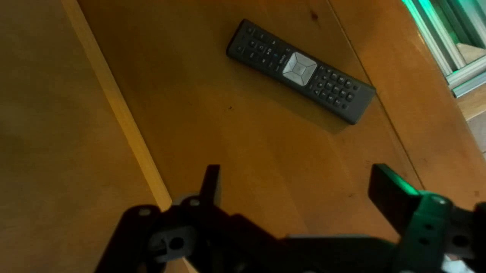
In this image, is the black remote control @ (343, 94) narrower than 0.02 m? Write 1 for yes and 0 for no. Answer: 0
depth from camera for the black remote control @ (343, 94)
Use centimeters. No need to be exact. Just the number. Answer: 35
